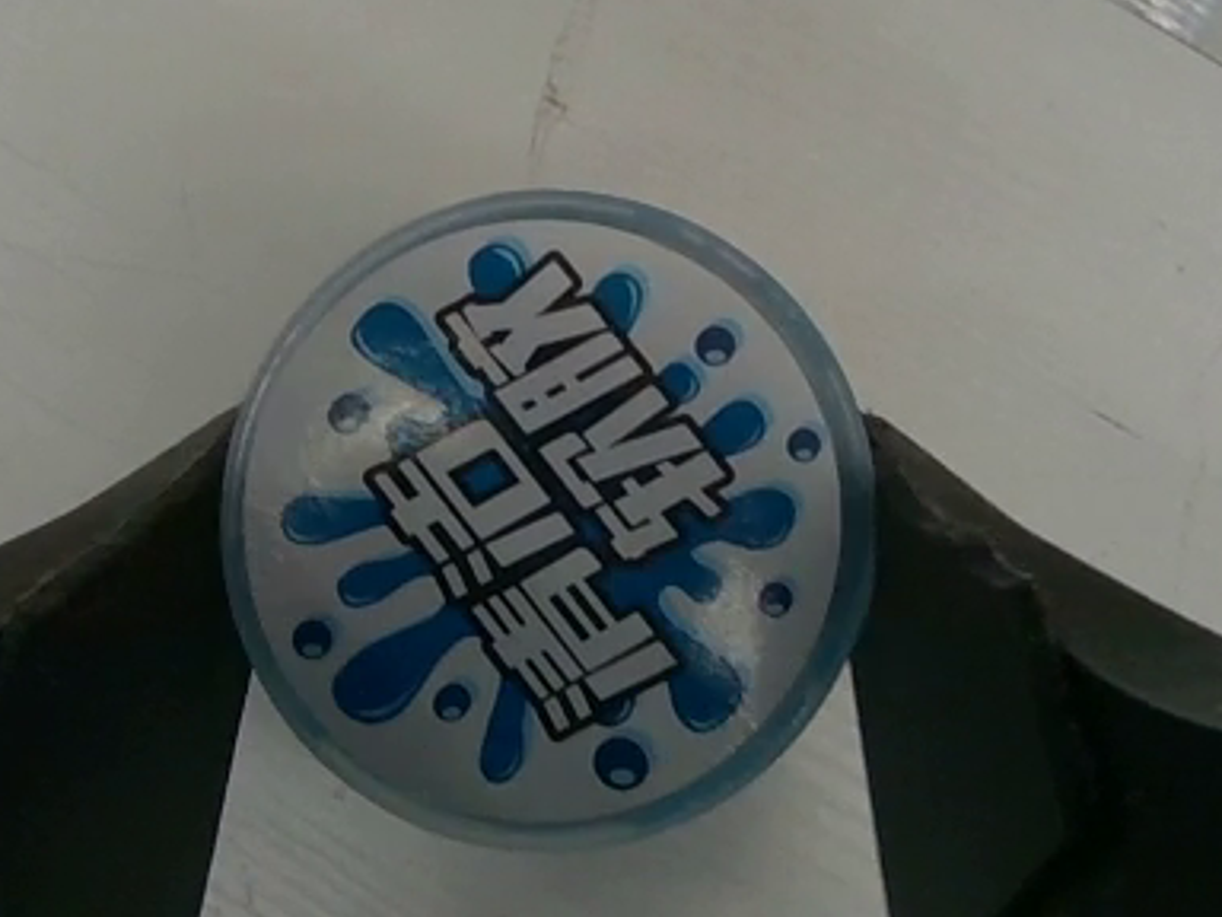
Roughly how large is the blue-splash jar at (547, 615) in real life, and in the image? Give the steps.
Physical size ≈ 6.3 cm
Opposite edges: (547, 192), (547, 845)
Size in the image = 845 − 192 = 653 px
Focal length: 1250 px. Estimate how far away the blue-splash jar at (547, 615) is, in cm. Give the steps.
Distance = focal length × physical size / size in the image = 1250 × 6.3 / 653 = 12.1 cm
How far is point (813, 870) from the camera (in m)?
0.184
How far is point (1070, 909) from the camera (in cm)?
7.2
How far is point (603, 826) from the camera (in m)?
0.116
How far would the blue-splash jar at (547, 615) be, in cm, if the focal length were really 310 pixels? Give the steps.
Distance = focal length × physical size / size in the image = 310 × 6.3 / 653 = 3.0 cm
